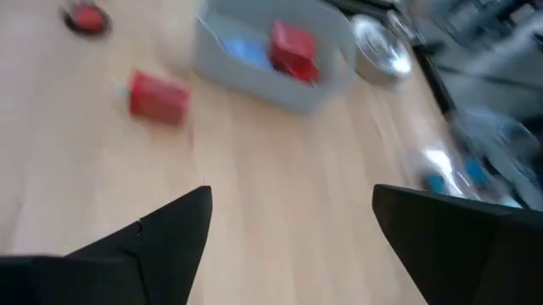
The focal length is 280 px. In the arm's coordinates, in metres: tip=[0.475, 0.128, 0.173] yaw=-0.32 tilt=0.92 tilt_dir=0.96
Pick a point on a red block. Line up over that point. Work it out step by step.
Red block: at (159, 97)
Going straight down, the gripper lands at: (212, 260)
Offset right in the image ~ -0.075 m
Offset up in the image ~ 0.144 m
Image right, in the arm's axes = (cos(yaw), sin(yaw)) = (cos(-0.32), sin(-0.32)) = (0.949, -0.315)
Image up, in the arm's axes = (-sin(yaw), cos(yaw)) = (0.315, 0.949)
Move = offset right * image right + offset up * image up = -0.075 * (0.949, -0.315) + 0.144 * (0.315, 0.949) = (-0.026, 0.160) m
Goal = tip + move = (0.475, 0.128) + (-0.026, 0.160) = (0.449, 0.288) m
Distance to move = sqrt((-0.026)**2 + 0.160**2) = 0.162 m
Already lined up (within 0.02 m)? 0.162 >= 0.02, so no
